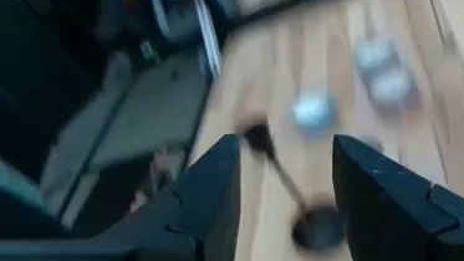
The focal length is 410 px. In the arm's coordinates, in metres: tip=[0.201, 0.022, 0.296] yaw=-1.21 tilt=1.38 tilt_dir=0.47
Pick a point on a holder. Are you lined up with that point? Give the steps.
Holder: pixel (320, 229)
Where the gripper would land if lowered vertically: below the picture
Gap right in the picture ≈ -0.094 m
Gap up in the picture ≈ 0.201 m
Picture right, in the arm's axes = (cos(yaw), sin(yaw)) = (cos(-1.21), sin(-1.21)) = (0.353, -0.936)
Picture up, in the arm's axes = (-sin(yaw), cos(yaw)) = (0.936, 0.353)
Move = gap right × picture right + gap up × picture up = -0.094 × (0.353, -0.936) + 0.201 × (0.936, 0.353) = (0.155, 0.159) m
Goal = tip + move = (0.201, 0.022) + (0.155, 0.159) = (0.356, 0.181) m
Length of the move = √(0.155² + 0.159²) = 0.222 m
Lined up (within 0.02 m)? 0.222 ≥ 0.02, so no
